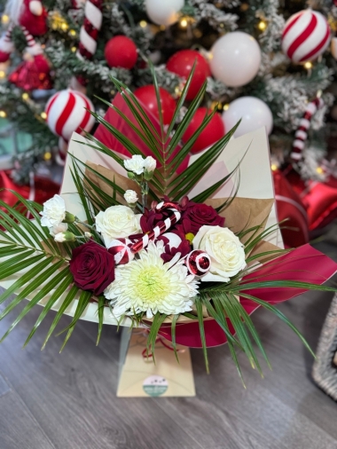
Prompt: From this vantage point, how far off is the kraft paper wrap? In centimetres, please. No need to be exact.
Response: Approximately 90 centimeters.

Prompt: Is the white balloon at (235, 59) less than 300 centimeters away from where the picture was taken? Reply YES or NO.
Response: YES.

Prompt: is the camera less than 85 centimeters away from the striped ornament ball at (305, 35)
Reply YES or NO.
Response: NO.

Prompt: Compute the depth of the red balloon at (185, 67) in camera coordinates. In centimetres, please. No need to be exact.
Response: Approximately 120 centimeters.

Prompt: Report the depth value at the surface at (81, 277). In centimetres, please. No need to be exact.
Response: Approximately 80 centimeters.

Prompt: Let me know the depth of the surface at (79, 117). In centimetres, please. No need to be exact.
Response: Approximately 115 centimeters.

